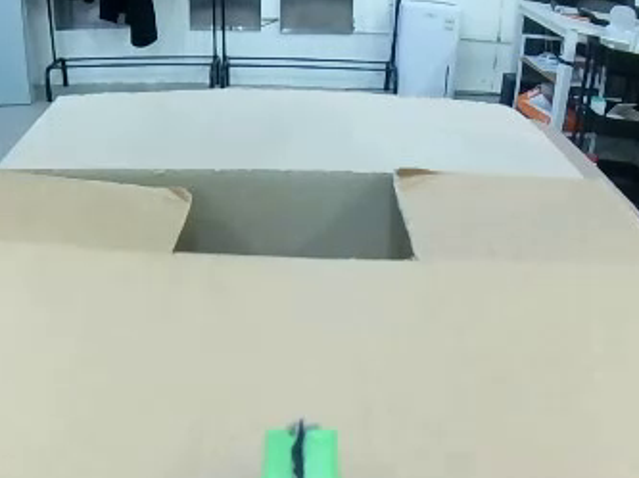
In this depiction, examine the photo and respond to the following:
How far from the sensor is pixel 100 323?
0.216m

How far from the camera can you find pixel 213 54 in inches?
153.48

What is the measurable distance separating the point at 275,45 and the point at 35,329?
12.833 feet

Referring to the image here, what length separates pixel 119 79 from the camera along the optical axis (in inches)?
154.86

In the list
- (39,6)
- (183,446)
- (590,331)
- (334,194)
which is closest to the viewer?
(183,446)

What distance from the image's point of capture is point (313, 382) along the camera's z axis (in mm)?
198

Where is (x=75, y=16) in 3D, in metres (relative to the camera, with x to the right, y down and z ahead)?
(-1.417, -1.337, 3.739)

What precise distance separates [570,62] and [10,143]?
2612 mm

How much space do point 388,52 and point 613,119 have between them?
5.810 feet

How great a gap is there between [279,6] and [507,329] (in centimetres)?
389.0

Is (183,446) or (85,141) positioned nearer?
(183,446)

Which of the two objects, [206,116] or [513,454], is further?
[206,116]

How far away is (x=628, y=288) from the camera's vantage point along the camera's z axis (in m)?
0.247

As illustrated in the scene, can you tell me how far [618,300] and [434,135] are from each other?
0.610 ft

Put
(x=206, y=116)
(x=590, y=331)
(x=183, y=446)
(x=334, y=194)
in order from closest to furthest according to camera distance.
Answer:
(x=183, y=446)
(x=590, y=331)
(x=334, y=194)
(x=206, y=116)

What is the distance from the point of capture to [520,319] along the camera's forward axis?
22.7cm

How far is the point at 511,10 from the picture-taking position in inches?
153.60

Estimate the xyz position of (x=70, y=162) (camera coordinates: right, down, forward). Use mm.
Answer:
(-139, -44, 366)

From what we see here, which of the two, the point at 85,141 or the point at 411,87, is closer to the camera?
the point at 85,141

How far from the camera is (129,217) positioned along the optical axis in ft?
1.044

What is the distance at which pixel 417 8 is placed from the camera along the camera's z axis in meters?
3.614

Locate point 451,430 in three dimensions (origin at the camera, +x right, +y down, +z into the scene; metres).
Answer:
(0.037, 0.053, 0.184)

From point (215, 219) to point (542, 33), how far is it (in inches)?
130.79
